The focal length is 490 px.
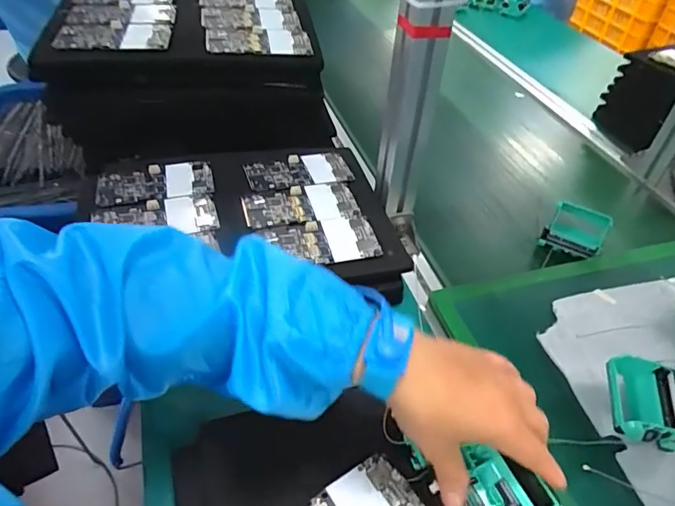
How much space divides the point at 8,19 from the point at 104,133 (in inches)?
34.45

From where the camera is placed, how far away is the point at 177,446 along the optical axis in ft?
1.355

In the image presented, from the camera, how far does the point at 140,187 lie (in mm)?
572

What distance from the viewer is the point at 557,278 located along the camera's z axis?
1.883 ft

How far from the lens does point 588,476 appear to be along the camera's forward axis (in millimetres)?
411

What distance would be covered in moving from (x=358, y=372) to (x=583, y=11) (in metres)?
2.039

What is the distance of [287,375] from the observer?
303 millimetres

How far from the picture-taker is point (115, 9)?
624 mm

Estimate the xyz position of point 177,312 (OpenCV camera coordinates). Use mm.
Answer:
(-102, 38, 316)

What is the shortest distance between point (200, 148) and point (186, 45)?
13.5 centimetres

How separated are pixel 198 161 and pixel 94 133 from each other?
0.426 ft

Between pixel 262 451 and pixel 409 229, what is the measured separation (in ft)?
1.089

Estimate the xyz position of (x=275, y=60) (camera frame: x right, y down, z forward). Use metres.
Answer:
(-0.076, -0.237, 0.608)

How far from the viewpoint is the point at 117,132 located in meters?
0.622

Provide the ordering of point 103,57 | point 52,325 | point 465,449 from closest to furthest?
point 52,325 < point 465,449 < point 103,57

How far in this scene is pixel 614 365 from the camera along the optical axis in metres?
0.453

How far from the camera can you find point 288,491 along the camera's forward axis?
0.363 m

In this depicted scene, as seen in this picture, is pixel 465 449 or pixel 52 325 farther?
pixel 465 449

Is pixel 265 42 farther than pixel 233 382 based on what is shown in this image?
Yes

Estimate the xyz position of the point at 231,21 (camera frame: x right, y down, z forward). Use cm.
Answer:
(-13.6, -29.9, 63.8)

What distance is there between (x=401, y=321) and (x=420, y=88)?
313mm

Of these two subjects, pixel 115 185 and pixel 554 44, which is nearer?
pixel 115 185

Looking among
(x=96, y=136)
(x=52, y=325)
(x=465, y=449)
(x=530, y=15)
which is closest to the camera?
(x=52, y=325)
